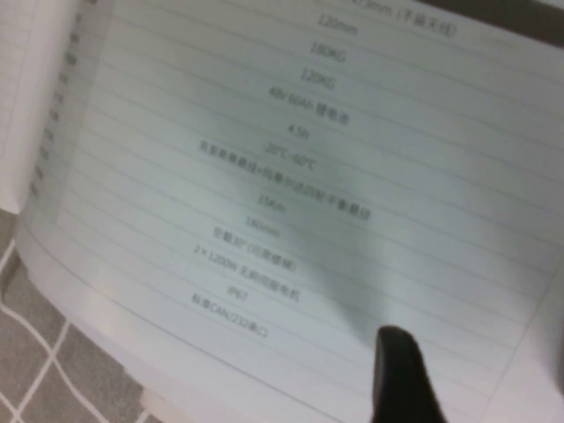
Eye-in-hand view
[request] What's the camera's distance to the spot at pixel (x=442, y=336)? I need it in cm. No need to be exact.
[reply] Approximately 14 centimeters.
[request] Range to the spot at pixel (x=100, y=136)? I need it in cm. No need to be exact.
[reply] Approximately 18 centimeters.
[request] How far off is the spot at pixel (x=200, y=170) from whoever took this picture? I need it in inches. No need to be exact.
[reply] Approximately 6 inches.
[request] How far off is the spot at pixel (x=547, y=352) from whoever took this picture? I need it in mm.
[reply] Approximately 135 millimeters.
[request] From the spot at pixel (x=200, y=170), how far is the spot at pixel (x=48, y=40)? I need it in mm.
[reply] Approximately 88 millimeters.
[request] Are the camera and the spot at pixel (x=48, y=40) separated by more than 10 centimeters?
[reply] Yes.
